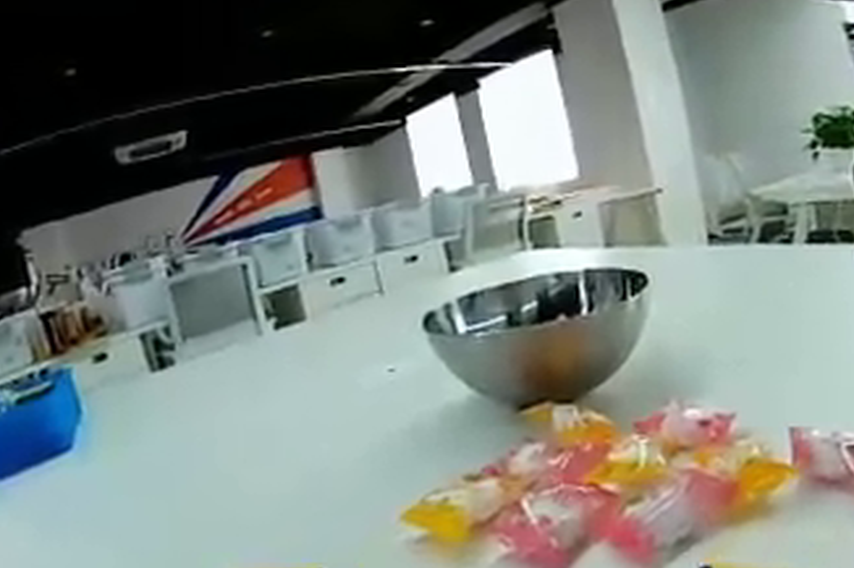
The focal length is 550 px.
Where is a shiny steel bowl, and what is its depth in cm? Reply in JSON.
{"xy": [546, 338], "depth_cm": 38.9}
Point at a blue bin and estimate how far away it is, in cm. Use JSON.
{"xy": [45, 430], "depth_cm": 54.1}
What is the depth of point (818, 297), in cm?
59.4
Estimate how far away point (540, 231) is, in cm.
328.5
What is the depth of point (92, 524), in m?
0.365
